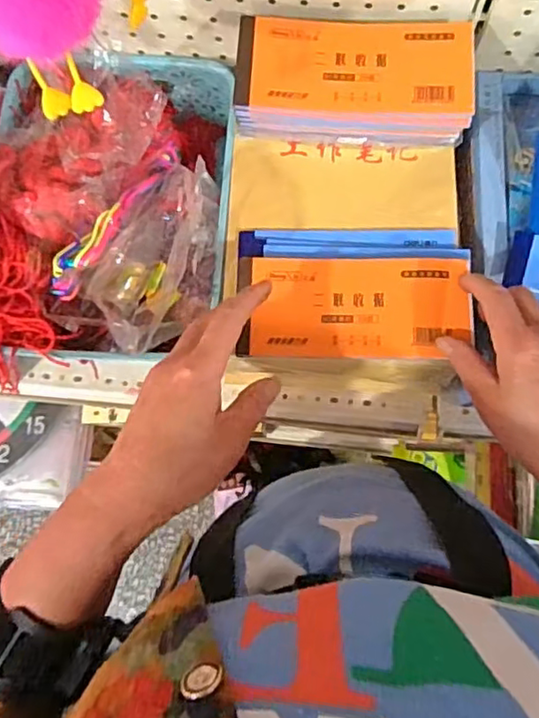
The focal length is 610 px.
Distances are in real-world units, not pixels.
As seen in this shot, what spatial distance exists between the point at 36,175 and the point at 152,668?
1.243 feet

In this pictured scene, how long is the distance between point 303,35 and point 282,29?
17 mm

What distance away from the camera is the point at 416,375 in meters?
0.489

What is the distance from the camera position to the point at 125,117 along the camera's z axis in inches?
19.19

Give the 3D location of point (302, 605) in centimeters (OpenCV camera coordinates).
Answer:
(1.5, 10.1, 27.6)

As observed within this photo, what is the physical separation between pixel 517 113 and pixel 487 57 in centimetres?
5.4

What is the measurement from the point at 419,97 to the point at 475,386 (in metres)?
0.208

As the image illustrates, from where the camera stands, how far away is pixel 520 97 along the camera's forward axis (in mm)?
507

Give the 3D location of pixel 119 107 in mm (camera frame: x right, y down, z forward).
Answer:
(-123, -210, 485)

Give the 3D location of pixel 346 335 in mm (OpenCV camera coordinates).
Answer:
(57, -21, 451)

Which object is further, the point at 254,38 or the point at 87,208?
the point at 87,208

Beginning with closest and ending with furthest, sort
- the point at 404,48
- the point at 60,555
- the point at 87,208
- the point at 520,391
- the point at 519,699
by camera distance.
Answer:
the point at 519,699 < the point at 60,555 < the point at 520,391 < the point at 404,48 < the point at 87,208

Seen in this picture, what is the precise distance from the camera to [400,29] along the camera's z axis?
425 millimetres

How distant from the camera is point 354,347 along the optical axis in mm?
451

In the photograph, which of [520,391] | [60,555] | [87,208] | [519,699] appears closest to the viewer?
[519,699]

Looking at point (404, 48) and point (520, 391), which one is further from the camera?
point (404, 48)

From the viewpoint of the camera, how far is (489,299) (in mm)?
401

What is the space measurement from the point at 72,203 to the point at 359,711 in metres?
0.385

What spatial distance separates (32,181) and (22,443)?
38.3 cm

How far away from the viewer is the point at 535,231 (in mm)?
457

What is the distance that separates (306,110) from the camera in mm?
427

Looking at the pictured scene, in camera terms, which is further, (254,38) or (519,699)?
(254,38)

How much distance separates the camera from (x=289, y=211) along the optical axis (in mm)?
491
